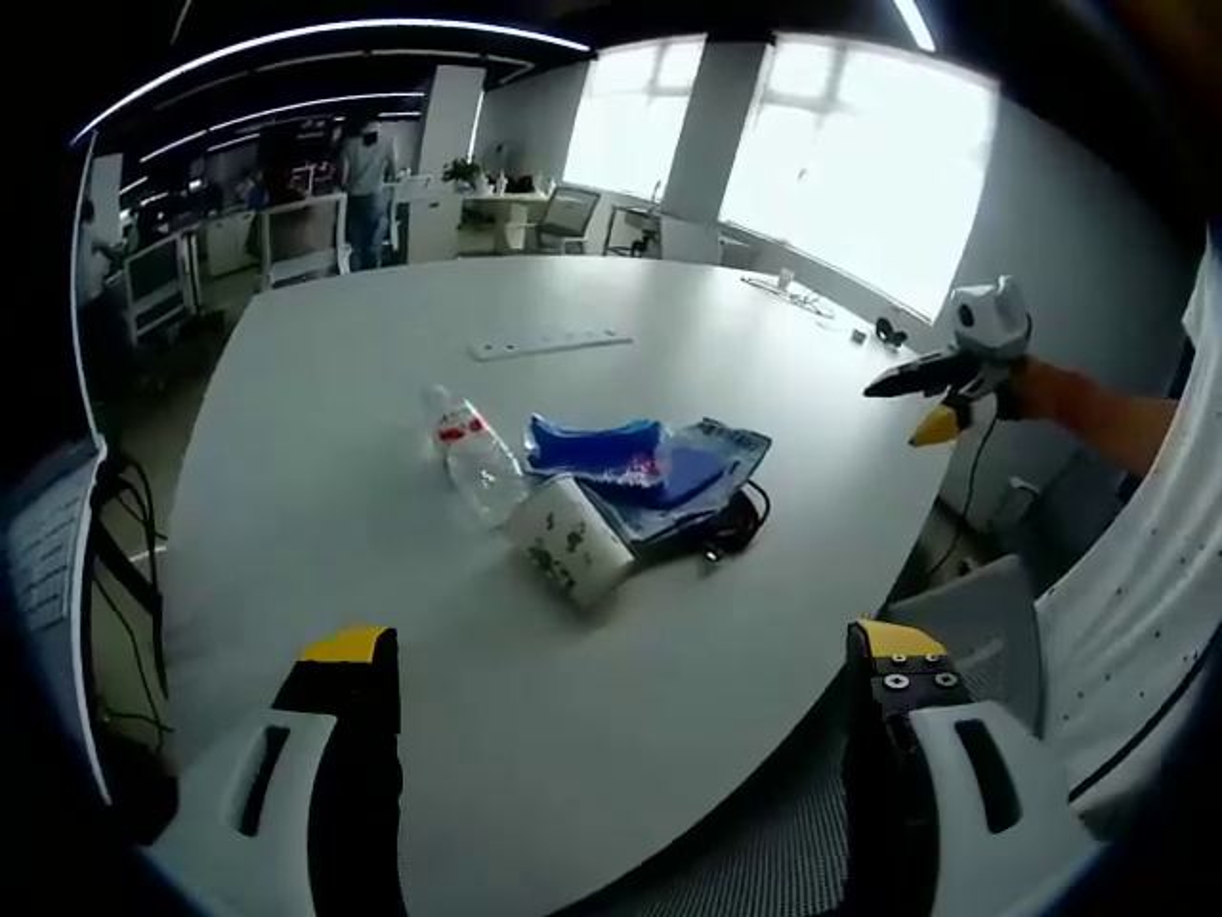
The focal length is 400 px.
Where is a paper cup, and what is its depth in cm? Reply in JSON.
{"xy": [558, 526], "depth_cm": 27.6}
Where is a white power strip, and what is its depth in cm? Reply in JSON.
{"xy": [503, 348], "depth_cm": 58.0}
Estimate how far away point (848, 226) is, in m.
1.931
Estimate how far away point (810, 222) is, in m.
2.119
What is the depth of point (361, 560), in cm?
26.9
